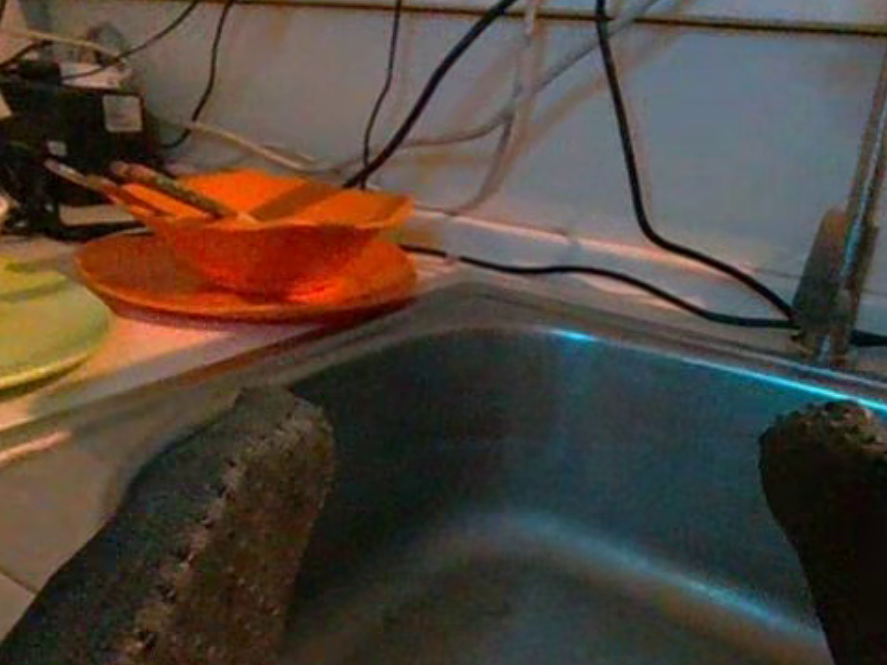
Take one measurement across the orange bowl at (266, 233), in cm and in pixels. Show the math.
Physical size ≈ 13.5 cm
Edges: (130, 211), (362, 250)
Size in the image = sqrt((362 - 130)^2 + (250 - 211)^2) = 235 px
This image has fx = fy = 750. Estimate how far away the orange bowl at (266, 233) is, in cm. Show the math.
Depth = focal length * physical size / size in the image = 750 * 13.5 / 235 = 43.1 cm
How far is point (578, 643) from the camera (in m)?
0.448
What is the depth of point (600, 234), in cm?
56.8
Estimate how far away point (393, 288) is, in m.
0.508
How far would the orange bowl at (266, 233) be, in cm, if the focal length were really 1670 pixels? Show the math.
Depth = focal length * physical size / size in the image = 1670 * 13.5 / 235 = 95.9 cm
